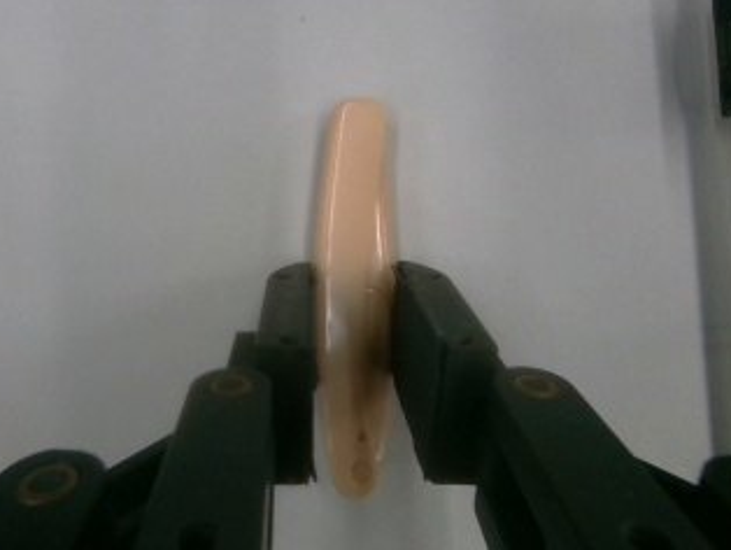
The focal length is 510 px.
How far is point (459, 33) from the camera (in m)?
0.110
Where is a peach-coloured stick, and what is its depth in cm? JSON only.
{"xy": [352, 259], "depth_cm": 9.1}
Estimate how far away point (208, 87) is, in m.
0.112
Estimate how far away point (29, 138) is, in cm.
11.3
